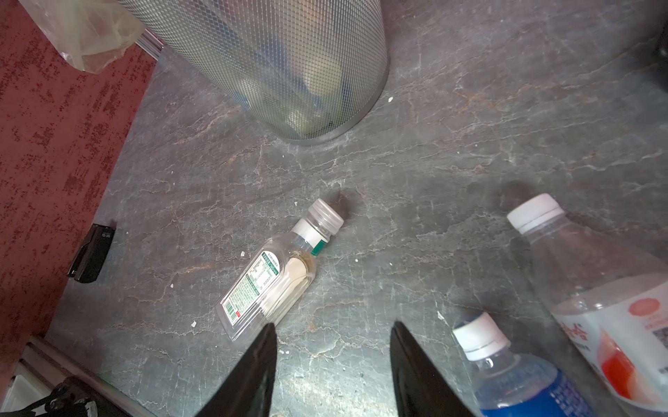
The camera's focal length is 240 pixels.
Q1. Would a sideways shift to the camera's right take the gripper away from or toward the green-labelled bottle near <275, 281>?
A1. Away from.

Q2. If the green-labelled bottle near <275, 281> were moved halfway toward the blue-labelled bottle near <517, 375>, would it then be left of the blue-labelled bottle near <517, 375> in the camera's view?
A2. Yes.

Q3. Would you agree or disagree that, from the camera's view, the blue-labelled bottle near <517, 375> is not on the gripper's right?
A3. Disagree.

